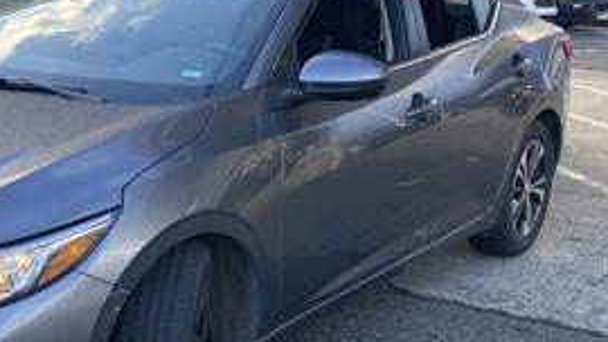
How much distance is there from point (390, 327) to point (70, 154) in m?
2.19

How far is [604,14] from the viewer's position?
21844 millimetres

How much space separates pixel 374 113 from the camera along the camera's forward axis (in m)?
4.31

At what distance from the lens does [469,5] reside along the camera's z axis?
5.52 meters

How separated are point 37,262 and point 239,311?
96 cm

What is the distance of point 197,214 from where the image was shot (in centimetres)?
328

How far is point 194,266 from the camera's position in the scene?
331cm

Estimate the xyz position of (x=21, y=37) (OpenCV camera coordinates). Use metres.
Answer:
(-1.01, -0.48, 4.09)

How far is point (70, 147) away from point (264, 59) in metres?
0.88

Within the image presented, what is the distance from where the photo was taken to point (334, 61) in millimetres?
3836

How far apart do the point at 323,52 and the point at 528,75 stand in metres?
2.06

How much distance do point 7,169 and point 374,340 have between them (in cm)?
217

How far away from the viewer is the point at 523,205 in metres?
6.10

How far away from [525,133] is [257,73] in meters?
2.45

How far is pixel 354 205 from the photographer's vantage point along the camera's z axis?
423 centimetres

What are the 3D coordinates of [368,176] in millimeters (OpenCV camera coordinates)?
(228, 22, 4273)

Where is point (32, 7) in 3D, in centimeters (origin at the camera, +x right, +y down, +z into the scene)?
(-101, -61, 428)

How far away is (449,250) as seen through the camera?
20.4 ft
